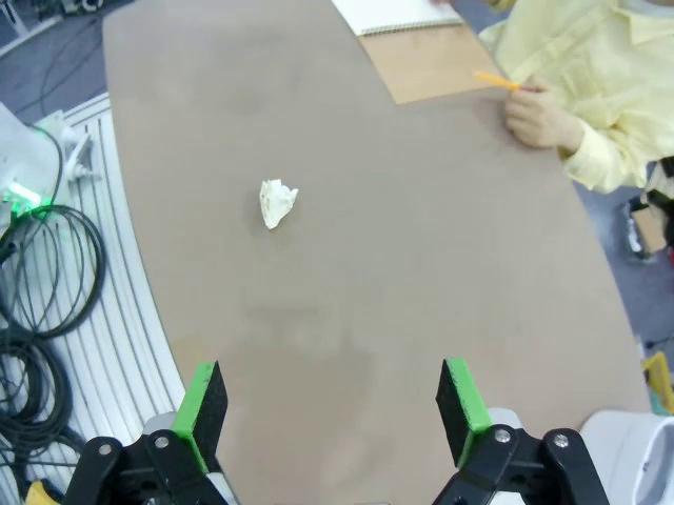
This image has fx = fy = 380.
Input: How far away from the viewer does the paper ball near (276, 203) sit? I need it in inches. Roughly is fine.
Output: Roughly 17 inches.
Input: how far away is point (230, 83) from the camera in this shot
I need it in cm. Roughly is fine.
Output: Roughly 47 centimeters.
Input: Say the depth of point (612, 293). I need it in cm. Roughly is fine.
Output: Roughly 47 centimeters.
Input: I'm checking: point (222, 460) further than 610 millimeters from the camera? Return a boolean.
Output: False
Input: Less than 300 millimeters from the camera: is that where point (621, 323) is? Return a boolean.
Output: False
